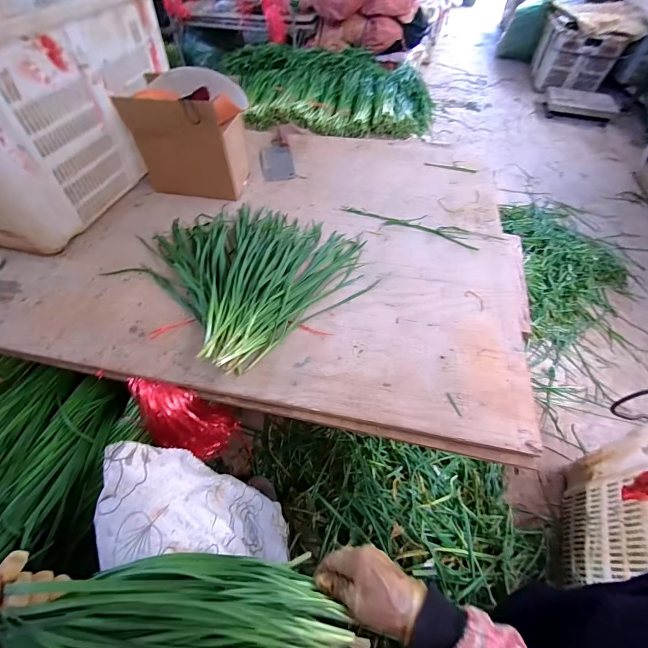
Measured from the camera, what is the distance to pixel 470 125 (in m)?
1.908

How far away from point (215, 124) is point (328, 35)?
1587 mm

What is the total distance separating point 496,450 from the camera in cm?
46.2

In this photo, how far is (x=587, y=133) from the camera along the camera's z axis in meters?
1.893

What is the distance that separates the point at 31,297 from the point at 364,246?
26.59 inches

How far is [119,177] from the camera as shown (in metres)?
0.771

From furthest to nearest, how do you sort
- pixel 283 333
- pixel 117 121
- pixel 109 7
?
pixel 117 121
pixel 109 7
pixel 283 333

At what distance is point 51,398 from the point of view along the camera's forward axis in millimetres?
570

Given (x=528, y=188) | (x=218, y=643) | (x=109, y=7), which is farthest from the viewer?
(x=528, y=188)

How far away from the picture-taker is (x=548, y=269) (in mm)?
1139

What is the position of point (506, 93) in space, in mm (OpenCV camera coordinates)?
(1228, -1549, 2148)

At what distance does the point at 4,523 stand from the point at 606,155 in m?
2.699

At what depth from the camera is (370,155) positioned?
0.938 m

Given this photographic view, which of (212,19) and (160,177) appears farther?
(212,19)

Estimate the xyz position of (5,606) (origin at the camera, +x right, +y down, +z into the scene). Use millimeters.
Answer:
(-276, 245, 278)

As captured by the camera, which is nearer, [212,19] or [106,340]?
[106,340]

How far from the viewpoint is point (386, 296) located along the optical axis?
623 millimetres

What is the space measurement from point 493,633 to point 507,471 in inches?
22.57

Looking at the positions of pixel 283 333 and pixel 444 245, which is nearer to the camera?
pixel 283 333

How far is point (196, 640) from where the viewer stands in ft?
0.951

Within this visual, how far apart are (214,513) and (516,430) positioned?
17.17 inches

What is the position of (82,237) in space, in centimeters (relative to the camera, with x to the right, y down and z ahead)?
(-53.7, -19.2, 71.0)

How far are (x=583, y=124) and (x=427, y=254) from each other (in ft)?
6.947
